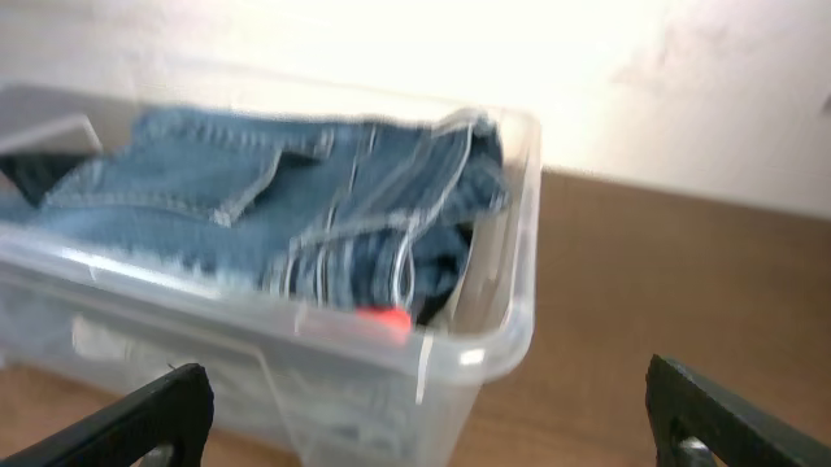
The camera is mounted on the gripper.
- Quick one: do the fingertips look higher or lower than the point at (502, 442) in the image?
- In the image, the fingertips appear higher than the point at (502, 442).
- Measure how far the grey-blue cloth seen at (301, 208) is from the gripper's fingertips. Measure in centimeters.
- I'd put it at 16.1 centimetres.
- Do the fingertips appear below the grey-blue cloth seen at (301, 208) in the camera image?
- Yes.
